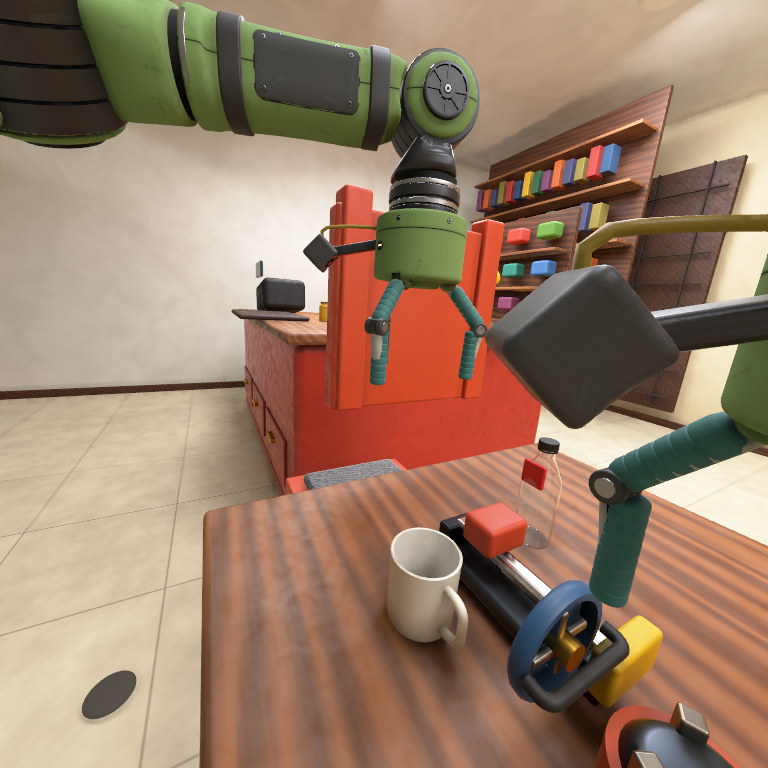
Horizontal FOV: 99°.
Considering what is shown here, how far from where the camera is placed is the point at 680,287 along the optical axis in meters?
3.401

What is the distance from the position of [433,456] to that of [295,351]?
101.4 cm

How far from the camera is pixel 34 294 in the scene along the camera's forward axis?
3098 millimetres

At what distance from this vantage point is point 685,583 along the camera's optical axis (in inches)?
20.14

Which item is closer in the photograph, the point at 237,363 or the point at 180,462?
the point at 180,462

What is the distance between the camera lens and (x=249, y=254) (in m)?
3.855

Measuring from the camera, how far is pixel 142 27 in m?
0.200

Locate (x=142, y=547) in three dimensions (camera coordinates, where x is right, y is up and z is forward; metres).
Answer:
(-1.090, -0.738, 1.466)

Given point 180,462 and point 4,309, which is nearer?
point 180,462

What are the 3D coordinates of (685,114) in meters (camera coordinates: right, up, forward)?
(3.150, 2.816, 3.395)

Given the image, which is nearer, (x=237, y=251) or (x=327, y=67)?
(x=327, y=67)

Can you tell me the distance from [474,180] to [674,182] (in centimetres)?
253.0

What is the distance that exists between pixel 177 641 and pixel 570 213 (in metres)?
3.487

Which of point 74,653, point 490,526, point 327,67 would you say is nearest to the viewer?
point 327,67

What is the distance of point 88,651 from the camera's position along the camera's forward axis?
1.035m

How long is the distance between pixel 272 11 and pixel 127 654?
402.5cm

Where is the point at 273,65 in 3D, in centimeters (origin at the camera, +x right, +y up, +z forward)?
(-7.8, 22.5, 23.0)

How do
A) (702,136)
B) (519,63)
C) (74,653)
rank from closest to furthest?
1. (74,653)
2. (519,63)
3. (702,136)

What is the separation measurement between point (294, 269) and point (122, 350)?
210.4 cm

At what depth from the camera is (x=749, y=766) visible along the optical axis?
30.2cm

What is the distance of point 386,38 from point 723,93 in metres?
3.194

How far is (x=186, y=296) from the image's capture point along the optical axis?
3664 mm

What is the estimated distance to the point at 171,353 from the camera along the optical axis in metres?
3.727
